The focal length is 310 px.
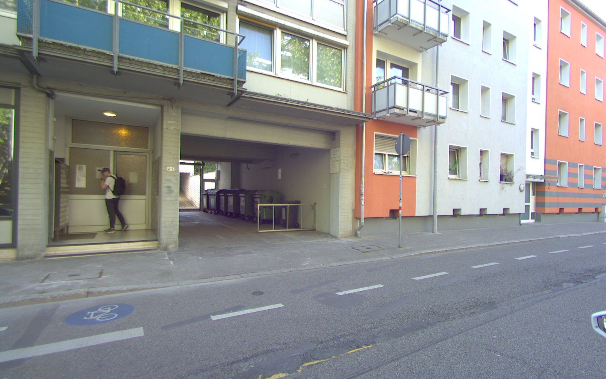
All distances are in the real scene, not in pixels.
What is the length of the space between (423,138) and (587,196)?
15752mm

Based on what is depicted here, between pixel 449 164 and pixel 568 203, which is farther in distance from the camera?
pixel 568 203

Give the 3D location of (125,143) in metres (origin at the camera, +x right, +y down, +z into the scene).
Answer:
(-5.30, -1.38, 9.17)

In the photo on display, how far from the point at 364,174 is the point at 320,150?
1.89 meters

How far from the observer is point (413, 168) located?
11670 mm

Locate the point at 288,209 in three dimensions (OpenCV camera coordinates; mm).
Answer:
(-648, 672, 12347)

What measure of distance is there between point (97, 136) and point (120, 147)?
0.60 metres

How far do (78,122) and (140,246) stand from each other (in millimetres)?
4090

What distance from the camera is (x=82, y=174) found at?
8.66 m

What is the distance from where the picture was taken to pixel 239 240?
28.1 feet

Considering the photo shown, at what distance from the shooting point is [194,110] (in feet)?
26.8

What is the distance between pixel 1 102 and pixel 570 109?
82.3 feet

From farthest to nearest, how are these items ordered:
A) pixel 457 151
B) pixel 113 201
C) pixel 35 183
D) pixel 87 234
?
1. pixel 457 151
2. pixel 113 201
3. pixel 87 234
4. pixel 35 183

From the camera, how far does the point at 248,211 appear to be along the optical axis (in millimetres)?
14573

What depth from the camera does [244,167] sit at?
18042 millimetres

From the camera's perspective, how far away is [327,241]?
30.3 feet

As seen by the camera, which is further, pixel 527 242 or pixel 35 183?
pixel 527 242

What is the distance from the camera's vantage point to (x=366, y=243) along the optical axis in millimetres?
9123

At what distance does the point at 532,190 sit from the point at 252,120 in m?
16.3

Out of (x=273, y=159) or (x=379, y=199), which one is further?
(x=273, y=159)

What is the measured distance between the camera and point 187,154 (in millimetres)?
14977

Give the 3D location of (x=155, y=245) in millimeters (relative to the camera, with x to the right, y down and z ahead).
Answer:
(-3638, 1259, 7551)

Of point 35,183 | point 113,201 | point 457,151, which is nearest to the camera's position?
point 35,183
